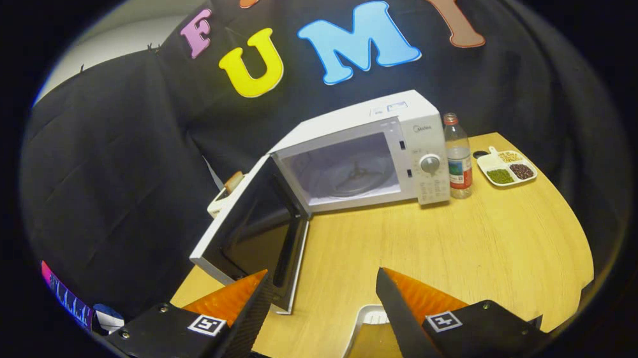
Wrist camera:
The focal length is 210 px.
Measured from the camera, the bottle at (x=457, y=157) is thirty-five centimetres away.
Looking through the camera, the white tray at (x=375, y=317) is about twenty-five centimetres away.
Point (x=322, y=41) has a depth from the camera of fifty-seven centimetres.
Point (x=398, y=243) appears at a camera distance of thirty-eight centimetres.
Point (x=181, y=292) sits fifty centimetres from the camera.
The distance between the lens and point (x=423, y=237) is thirty-six centimetres.
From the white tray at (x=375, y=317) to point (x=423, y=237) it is twenty centimetres.
